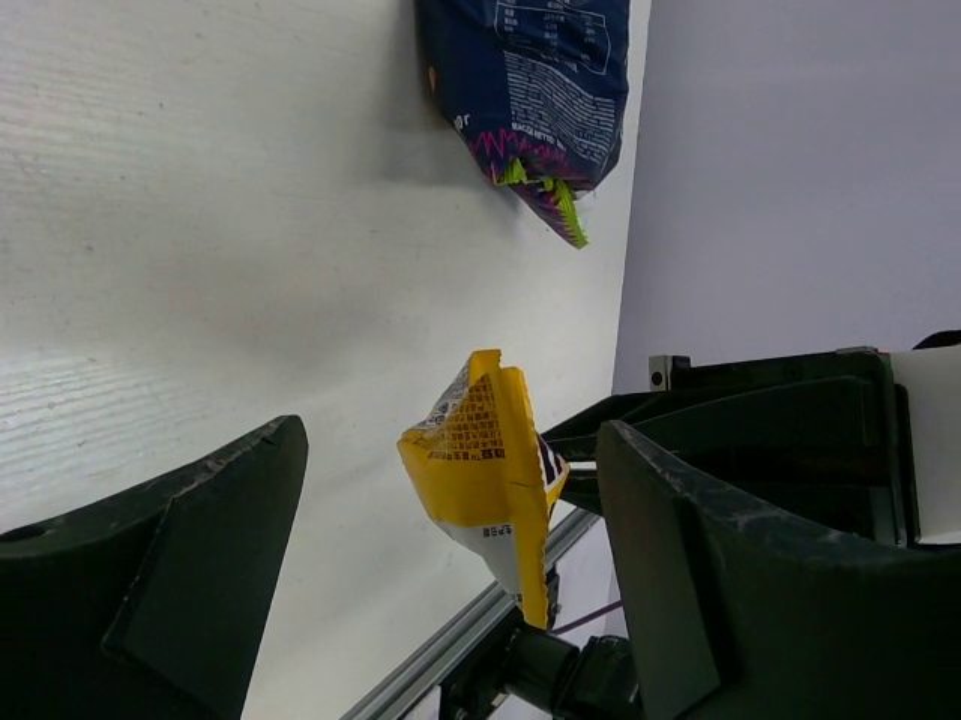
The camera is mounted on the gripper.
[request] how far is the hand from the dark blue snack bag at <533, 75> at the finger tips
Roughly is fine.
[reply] 0.22 meters.
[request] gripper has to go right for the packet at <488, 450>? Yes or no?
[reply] Yes.
